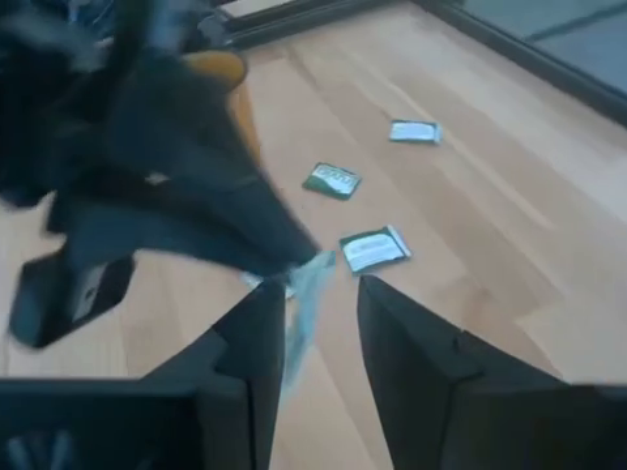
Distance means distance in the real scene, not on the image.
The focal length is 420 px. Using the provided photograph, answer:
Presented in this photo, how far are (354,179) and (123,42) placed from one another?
327 millimetres

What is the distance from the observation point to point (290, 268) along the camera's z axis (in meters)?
0.144

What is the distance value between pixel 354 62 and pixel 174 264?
0.389m

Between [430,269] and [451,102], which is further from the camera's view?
[451,102]

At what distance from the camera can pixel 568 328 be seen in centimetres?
31.9

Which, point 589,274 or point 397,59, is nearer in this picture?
point 589,274

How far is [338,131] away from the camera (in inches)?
19.58

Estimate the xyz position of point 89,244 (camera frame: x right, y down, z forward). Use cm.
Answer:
(-8.6, 0.4, 15.6)

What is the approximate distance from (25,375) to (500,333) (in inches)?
14.44

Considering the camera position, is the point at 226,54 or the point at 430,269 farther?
the point at 226,54

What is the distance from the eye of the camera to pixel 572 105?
0.492 meters

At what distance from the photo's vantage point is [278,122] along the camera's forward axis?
0.518 m

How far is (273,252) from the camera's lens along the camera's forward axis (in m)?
0.142

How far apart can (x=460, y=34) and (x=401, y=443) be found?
66.1cm

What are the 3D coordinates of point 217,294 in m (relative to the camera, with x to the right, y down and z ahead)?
(-0.083, 0.051, 0.359)

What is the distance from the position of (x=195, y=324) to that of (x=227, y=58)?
274mm

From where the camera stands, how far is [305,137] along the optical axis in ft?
1.623

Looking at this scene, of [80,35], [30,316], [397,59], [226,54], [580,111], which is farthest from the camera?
[397,59]

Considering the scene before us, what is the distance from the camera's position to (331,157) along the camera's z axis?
0.468 m

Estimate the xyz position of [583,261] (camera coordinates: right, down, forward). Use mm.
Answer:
(215, 21, 356)

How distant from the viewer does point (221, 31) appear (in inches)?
25.29

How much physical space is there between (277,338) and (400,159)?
1.306ft

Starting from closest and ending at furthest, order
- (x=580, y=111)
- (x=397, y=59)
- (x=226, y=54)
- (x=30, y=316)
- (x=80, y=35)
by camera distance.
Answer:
(x=80, y=35) → (x=30, y=316) → (x=226, y=54) → (x=580, y=111) → (x=397, y=59)
